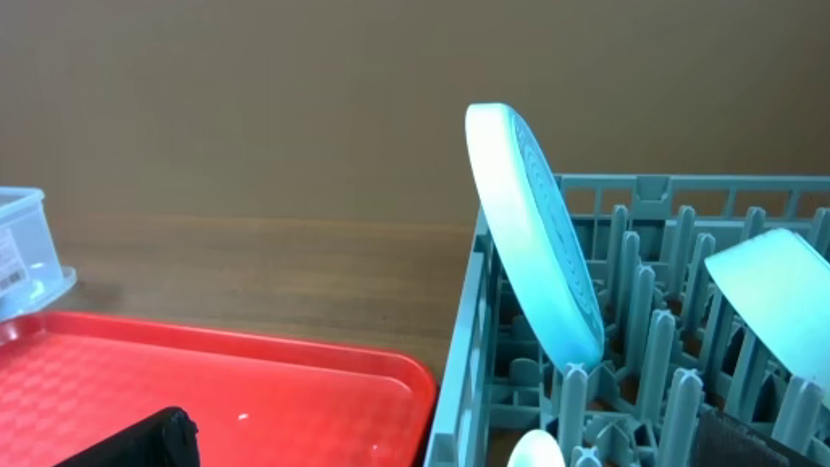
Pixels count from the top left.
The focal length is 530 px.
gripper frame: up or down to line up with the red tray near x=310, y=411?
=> down
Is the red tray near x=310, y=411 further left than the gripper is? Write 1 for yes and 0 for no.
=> 1
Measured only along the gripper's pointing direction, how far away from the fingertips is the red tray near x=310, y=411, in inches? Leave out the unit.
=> 8.2
